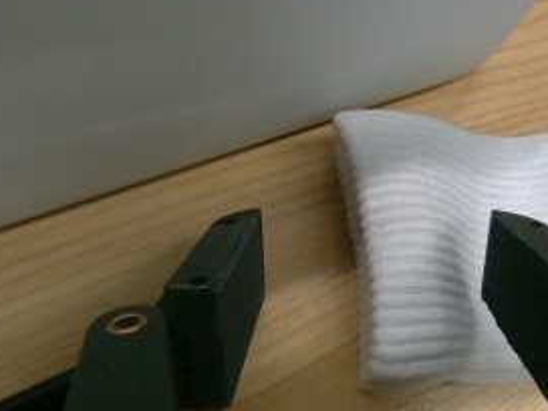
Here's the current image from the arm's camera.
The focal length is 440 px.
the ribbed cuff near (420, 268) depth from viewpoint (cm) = 14.9
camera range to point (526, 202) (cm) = 17.8
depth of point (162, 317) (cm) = 7.5
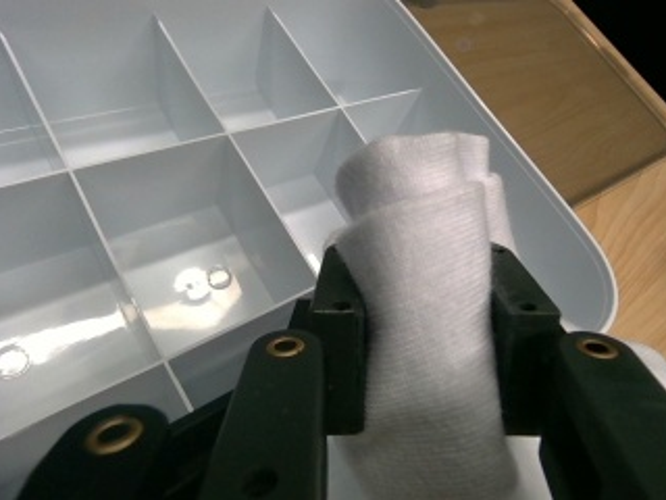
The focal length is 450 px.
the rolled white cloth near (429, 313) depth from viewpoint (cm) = 8.1
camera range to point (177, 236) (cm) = 28.4
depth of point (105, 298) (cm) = 25.5
